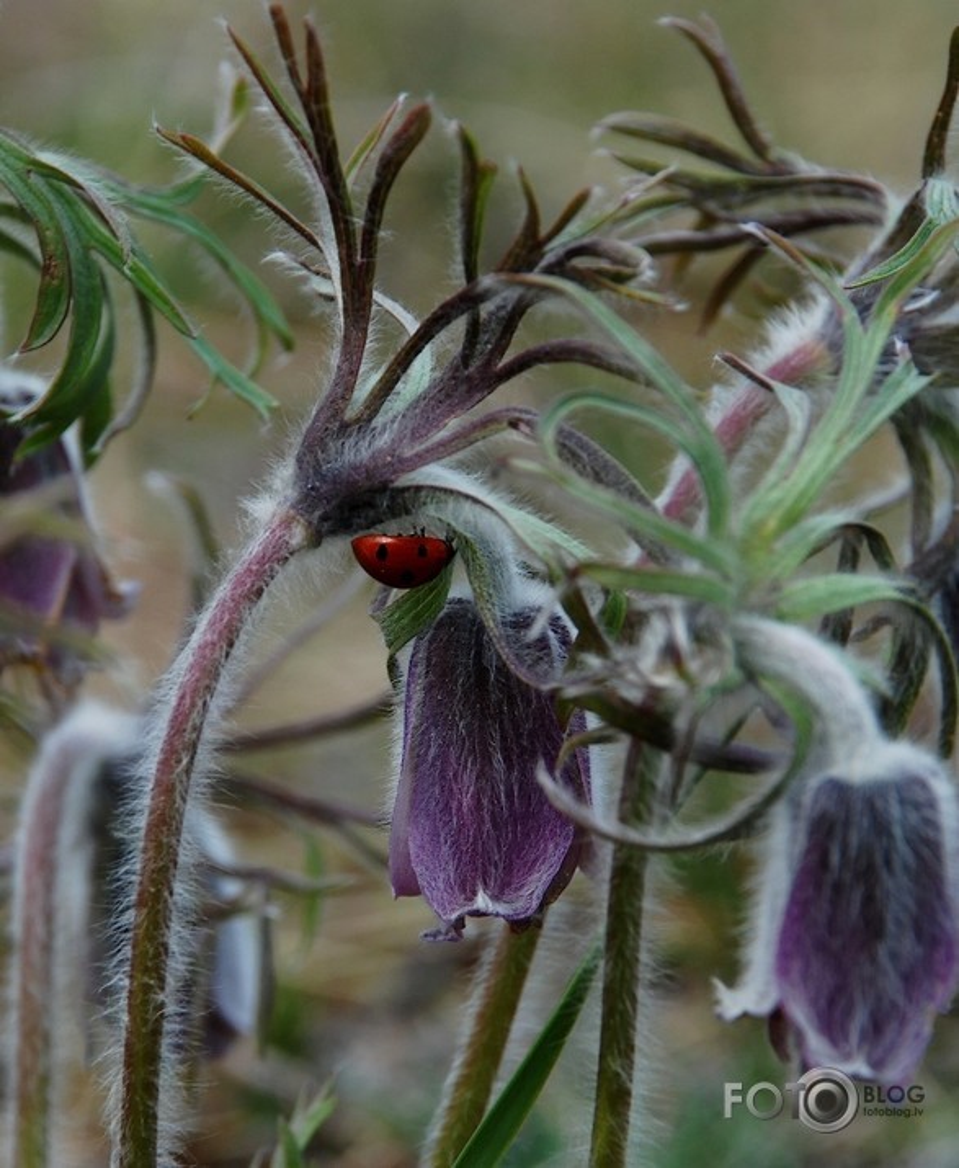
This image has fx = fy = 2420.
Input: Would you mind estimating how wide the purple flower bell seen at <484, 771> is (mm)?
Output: ~14 millimetres.
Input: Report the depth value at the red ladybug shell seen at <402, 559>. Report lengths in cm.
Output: ~18.0 centimetres.
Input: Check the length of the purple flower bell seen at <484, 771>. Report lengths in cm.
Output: ~2.3 centimetres.
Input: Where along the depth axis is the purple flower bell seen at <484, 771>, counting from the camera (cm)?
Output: ~17.9 centimetres.
